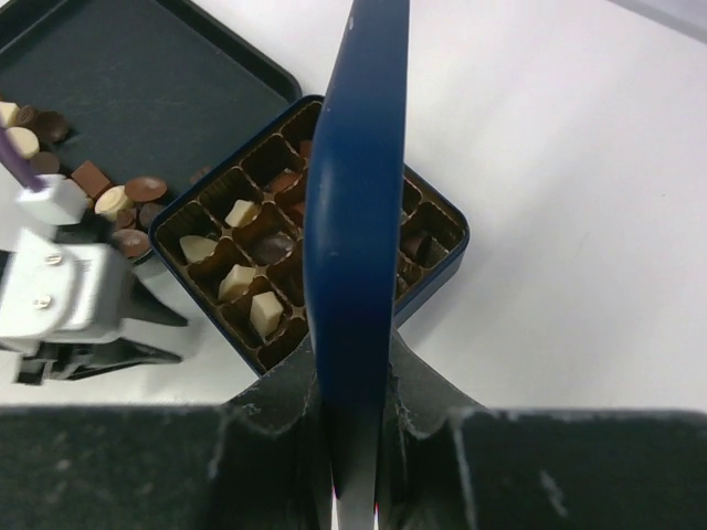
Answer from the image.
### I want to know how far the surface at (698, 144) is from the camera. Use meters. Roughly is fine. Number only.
0.41

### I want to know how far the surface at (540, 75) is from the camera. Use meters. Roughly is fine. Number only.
0.44

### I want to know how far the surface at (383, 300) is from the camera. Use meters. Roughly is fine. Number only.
0.07

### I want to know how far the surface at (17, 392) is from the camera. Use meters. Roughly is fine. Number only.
0.39

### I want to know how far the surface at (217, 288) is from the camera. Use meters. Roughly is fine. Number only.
0.37

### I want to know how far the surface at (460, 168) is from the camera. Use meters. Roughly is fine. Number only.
0.42

